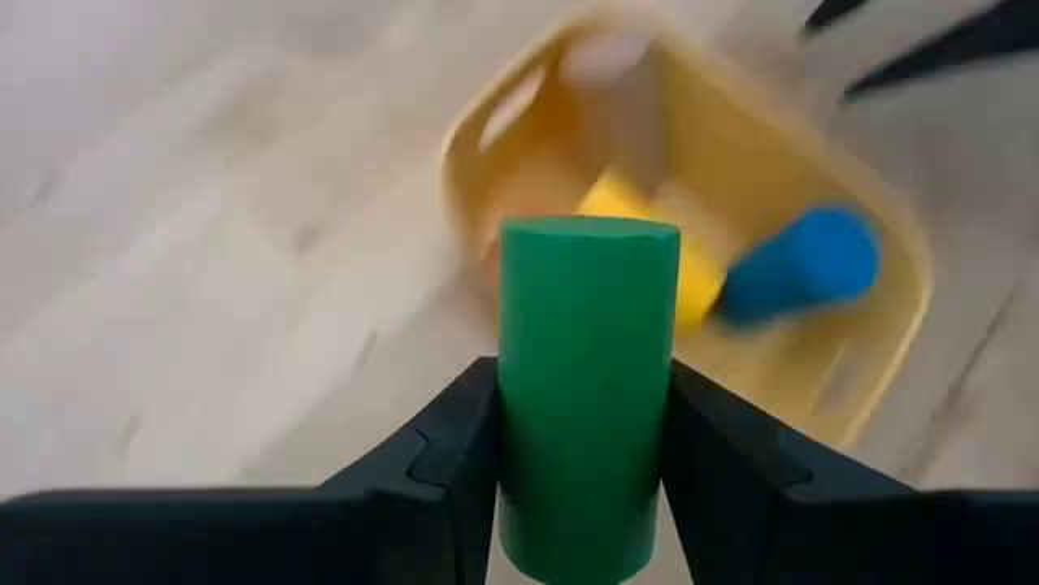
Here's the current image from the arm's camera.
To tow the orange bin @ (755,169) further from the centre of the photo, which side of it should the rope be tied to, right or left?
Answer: right
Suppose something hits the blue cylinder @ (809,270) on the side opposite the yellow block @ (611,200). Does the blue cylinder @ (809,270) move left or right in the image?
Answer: left
